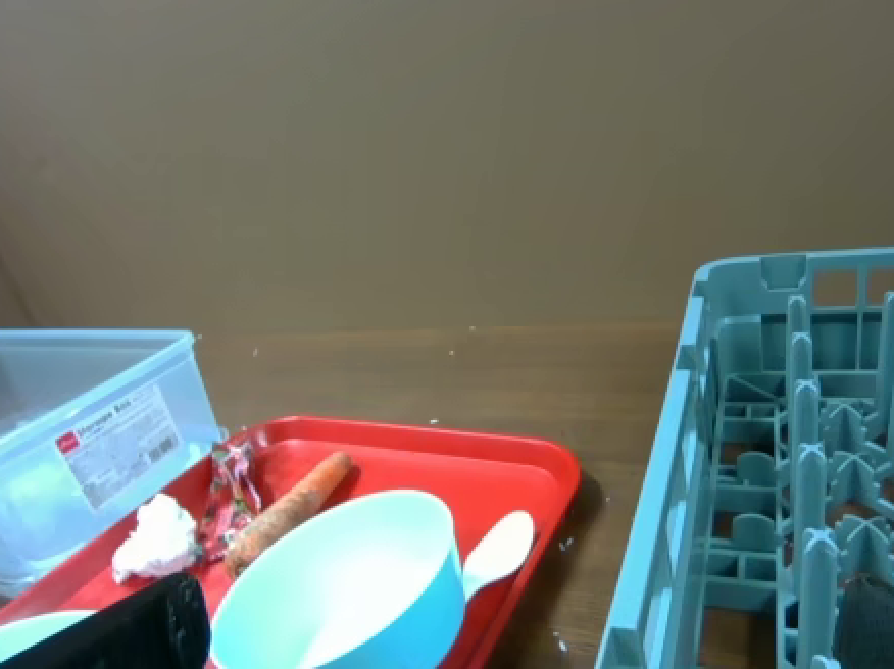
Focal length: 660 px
> What's the distance to the light blue bowl @ 339,614 from the camera position?
A. 12 centimetres B. 20 centimetres C. 34 centimetres
C
> Please state the horizontal and vertical adjustment that aligns the gripper's axis with the light blue bowl @ 339,614.
A. right: 10 centimetres, down: 19 centimetres B. left: 10 centimetres, up: 19 centimetres C. right: 10 centimetres, up: 19 centimetres D. left: 10 centimetres, down: 19 centimetres
D
> Is the gripper more to the left than the orange carrot is?
A. Yes B. No
B
> gripper pushed 37 centimetres where it points... still short of the orange carrot?
A. Yes B. No
B
